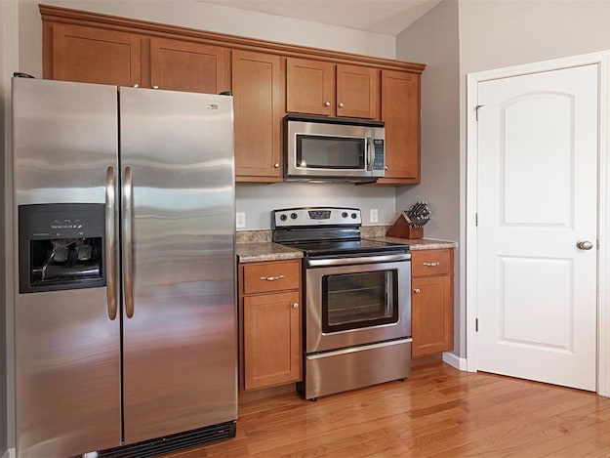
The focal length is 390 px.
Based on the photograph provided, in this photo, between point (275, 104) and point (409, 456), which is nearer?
point (409, 456)

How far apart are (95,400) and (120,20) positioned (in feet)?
6.85

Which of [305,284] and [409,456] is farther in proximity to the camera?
[305,284]

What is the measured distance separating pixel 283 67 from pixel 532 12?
1.69m

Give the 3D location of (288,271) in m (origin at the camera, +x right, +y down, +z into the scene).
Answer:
(-0.10, 0.26, 2.39)

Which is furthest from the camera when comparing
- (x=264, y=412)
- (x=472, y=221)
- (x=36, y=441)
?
(x=472, y=221)

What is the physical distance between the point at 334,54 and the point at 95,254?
208 cm

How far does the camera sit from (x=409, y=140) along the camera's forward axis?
3.14 m

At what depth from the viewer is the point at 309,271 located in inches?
94.8

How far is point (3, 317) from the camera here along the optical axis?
180 centimetres

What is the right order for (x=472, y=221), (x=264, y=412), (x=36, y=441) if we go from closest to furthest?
(x=36, y=441) < (x=264, y=412) < (x=472, y=221)

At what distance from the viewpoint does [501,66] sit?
2692 mm

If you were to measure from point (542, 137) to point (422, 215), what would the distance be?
3.16 ft

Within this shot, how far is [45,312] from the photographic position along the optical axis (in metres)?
1.70

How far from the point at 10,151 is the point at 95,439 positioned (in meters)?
1.40

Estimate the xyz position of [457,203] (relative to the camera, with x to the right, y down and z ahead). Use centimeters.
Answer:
(113, -19, 288)

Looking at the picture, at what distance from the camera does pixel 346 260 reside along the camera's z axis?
2.49 metres

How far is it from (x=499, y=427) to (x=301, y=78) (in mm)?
2490

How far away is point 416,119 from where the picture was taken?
10.4 ft

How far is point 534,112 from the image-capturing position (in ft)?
8.51

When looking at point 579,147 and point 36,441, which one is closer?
point 36,441

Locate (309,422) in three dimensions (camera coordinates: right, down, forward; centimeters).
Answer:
(3, 109, 220)

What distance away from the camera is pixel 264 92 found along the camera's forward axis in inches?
105
